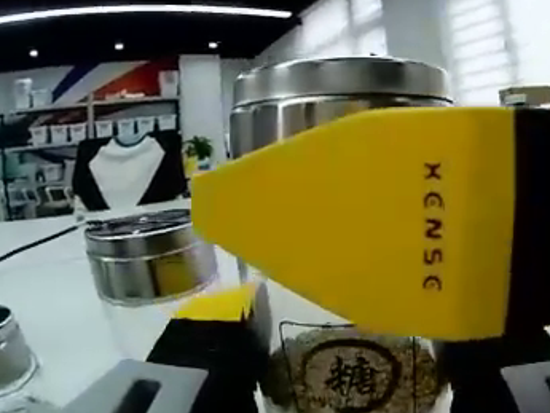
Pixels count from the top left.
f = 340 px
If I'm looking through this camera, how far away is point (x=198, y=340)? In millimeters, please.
around 83 mm
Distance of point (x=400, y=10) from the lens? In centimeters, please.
around 242.2 cm
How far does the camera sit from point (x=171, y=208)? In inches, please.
around 38.6 in
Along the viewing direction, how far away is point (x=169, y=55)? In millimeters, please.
around 4840 mm
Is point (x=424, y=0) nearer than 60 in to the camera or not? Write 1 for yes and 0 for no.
0
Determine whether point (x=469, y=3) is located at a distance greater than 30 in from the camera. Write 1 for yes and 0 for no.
1
